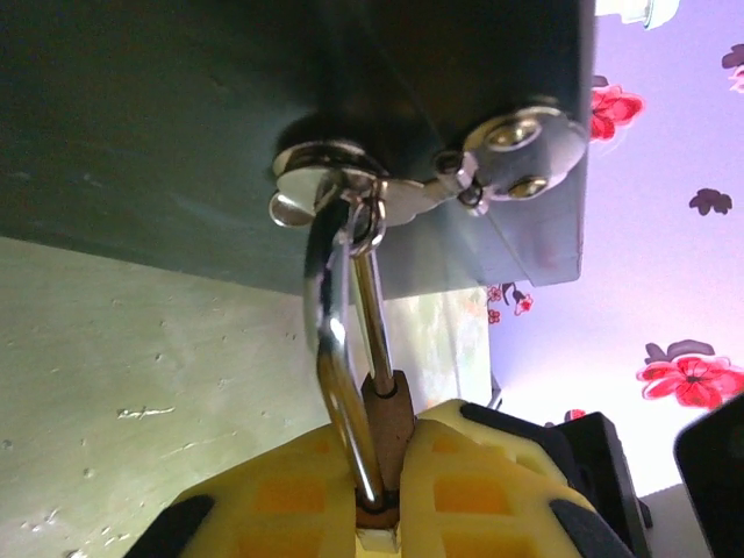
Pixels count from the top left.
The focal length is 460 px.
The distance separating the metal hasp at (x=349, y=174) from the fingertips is 56 mm.
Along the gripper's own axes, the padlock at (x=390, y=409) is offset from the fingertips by 2 mm to the right, 9 mm up and 5 mm back.
